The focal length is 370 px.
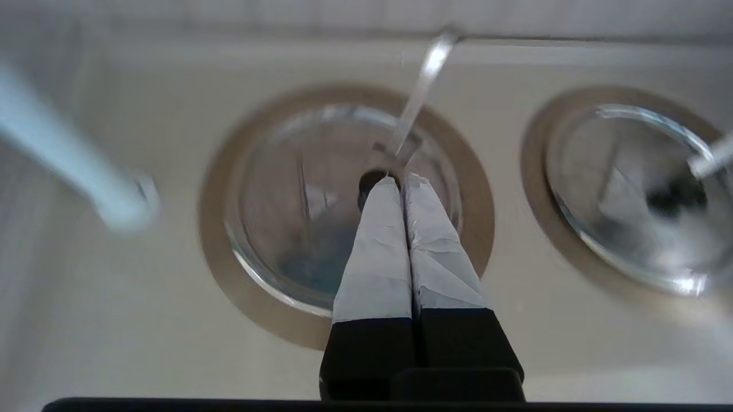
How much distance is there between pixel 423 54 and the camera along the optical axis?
1.603 feet

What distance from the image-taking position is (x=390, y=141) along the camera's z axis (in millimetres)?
435

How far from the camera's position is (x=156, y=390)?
30.6 cm

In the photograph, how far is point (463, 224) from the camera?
0.402m

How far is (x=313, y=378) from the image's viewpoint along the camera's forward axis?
0.316m
